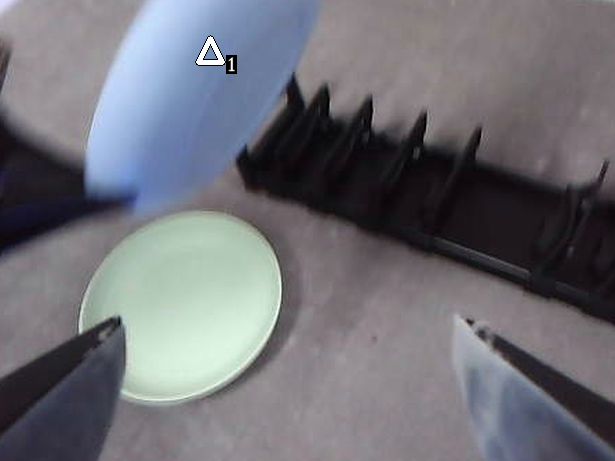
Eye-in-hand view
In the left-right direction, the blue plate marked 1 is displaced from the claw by 5 centimeters to the left.
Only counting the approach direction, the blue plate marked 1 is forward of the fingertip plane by 24 centimeters.
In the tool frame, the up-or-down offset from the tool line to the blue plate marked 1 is 3 centimeters up.
